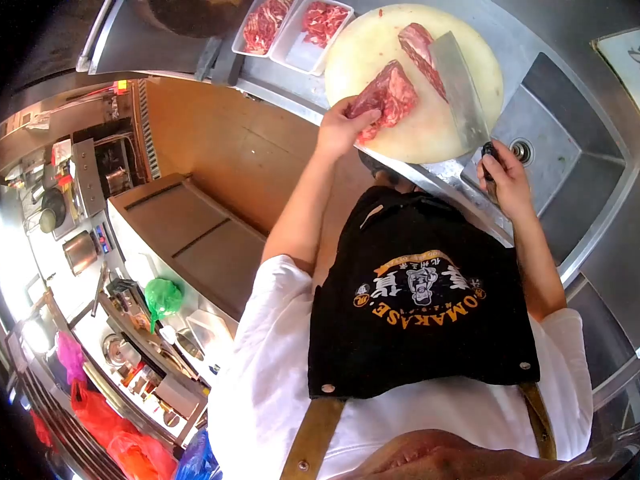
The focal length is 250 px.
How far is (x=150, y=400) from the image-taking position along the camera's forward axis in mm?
2009

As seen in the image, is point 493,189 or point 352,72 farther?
point 352,72

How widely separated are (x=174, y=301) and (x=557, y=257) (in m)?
1.715

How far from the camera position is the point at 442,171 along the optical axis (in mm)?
506

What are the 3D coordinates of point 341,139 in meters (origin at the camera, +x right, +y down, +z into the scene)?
(0.032, -0.167, 0.382)

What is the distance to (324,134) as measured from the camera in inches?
15.19

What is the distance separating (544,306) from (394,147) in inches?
17.26

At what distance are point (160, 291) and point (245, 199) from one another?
0.966 meters

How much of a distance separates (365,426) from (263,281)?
25.4 cm

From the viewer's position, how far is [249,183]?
5.734 ft

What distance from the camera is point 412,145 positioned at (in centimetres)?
46.7

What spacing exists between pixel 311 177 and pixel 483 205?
1.389ft

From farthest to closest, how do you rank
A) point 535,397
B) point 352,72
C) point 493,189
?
point 352,72 > point 493,189 > point 535,397

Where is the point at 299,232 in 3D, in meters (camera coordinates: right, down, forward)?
(-0.033, -0.012, 0.400)

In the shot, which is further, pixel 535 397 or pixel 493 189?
pixel 493 189

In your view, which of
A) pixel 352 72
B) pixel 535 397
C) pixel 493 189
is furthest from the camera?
pixel 352 72

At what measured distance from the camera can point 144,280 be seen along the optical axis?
1.171 metres

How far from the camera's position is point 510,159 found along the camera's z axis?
28.1cm

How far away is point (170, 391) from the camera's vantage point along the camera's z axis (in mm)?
792

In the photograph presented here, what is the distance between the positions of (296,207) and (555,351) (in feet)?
1.393

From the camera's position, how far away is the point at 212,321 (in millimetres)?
1113

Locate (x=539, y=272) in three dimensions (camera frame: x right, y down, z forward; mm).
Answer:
(347, 52, 272)
